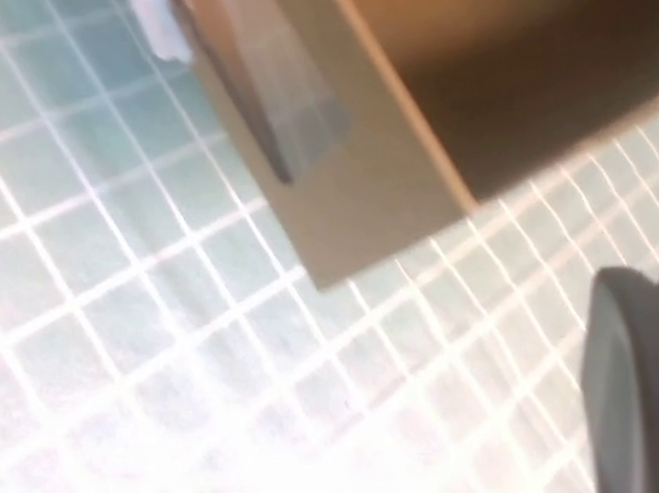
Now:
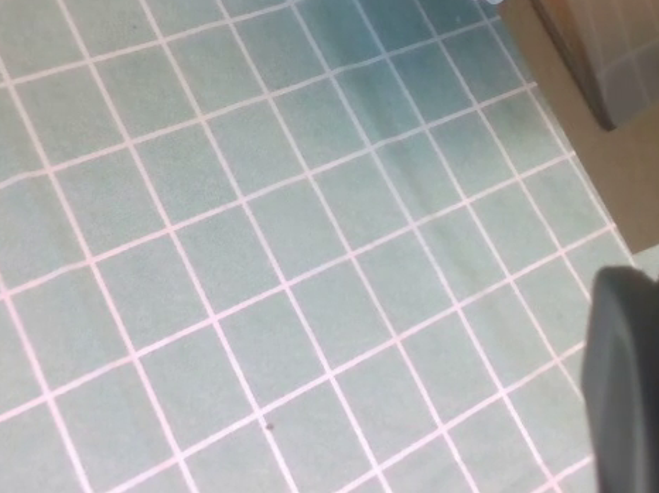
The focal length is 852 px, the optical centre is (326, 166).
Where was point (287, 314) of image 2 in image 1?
[5, 373]
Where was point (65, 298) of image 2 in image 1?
out of view
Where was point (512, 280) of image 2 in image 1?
[241, 313]
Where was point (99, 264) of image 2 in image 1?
out of view
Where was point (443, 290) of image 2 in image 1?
[171, 330]
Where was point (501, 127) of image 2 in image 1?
[228, 160]
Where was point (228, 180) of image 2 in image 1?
out of view
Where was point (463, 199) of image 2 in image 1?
[189, 237]
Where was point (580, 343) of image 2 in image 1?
[307, 363]
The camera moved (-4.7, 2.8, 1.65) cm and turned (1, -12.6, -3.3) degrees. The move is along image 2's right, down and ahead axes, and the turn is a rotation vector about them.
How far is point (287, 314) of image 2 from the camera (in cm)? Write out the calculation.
Match in image 1: (5, 373)
Lens distortion: small
Corrected for the turn = (5, 373) rotated by (-1, 12.6, 3.3) degrees = (194, 364)
Parallax in x = 194 - 287 = -93 px
Pixels from centre = 194 - 326 = -132 px
Depth = (focal length × move right - pixels from centre × move ahead) / parallax = (852 × (-4.7) - (-132) × 1.65) / (-93) = (-4004.4 - (-217.8)) / (-93) = -3786.6 / (-93) = 40.7 cm
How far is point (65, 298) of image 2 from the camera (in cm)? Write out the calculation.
Match in image 1: out of view, so can't triangulate
Estimated depth ≈ 38.2 cm
